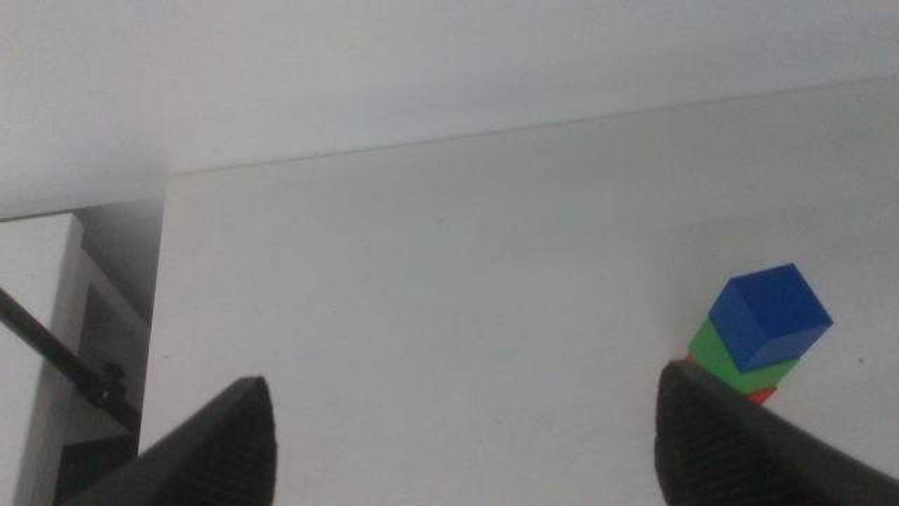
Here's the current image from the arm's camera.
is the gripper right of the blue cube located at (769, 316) Nope
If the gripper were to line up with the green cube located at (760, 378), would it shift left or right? Right
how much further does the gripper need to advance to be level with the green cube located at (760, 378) 30.0 cm
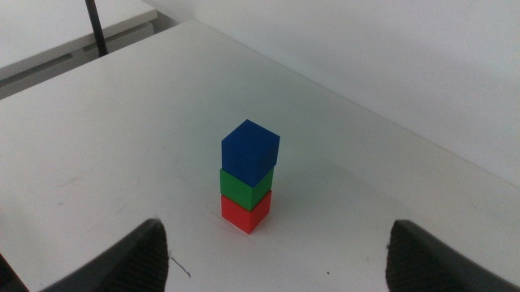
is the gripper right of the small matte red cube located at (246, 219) Yep
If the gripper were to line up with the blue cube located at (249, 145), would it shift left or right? Left
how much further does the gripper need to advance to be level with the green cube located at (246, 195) 31.0 cm
